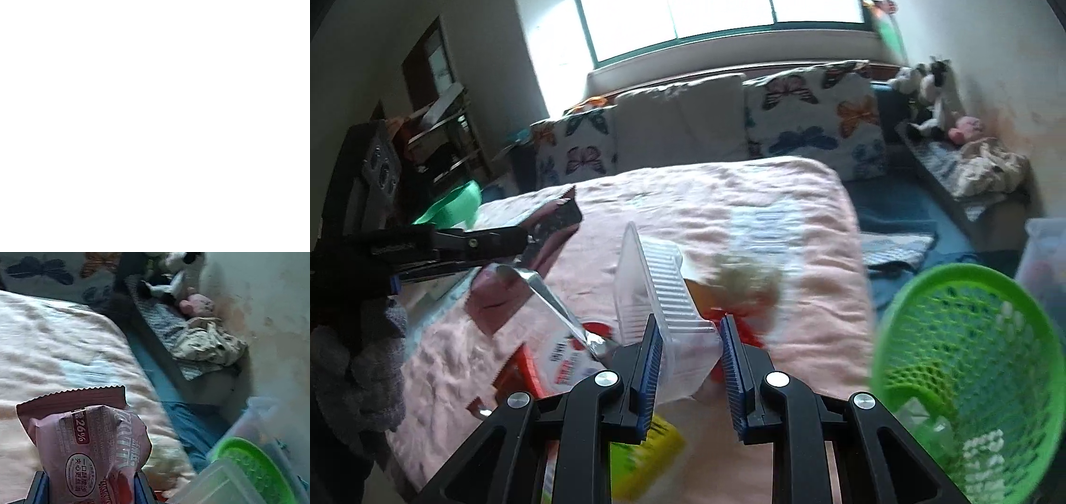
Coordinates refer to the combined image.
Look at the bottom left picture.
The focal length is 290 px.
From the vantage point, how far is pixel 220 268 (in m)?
1.327

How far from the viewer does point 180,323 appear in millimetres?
1219

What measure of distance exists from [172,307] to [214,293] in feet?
0.772

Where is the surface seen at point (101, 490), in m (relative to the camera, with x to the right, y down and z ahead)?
(-0.021, 0.047, 0.115)

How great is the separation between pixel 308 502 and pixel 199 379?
60.2 cm

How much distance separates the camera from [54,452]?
12.0cm

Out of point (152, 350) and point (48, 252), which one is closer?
point (48, 252)

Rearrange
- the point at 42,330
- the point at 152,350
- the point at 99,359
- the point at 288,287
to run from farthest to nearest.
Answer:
1. the point at 152,350
2. the point at 288,287
3. the point at 99,359
4. the point at 42,330

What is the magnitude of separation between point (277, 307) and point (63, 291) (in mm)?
870

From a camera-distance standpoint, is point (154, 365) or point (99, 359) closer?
point (99, 359)

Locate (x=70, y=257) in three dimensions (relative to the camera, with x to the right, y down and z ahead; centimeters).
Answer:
(-30.6, -47.7, 103.8)

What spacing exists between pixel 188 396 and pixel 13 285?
786 mm

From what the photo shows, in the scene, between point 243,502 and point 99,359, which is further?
point 99,359

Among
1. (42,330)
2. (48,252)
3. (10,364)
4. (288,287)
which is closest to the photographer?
(10,364)

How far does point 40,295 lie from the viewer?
3.341 feet

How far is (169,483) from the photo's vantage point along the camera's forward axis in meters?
0.270

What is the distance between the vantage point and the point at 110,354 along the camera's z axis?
1.569ft

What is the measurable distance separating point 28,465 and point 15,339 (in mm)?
197

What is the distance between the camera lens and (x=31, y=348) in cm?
37.4

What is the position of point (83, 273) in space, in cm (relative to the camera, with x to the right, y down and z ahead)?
(-27.2, -42.7, 110.7)

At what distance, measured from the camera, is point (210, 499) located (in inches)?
7.26

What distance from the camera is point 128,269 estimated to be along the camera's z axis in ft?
4.460

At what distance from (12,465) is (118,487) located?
0.169 meters
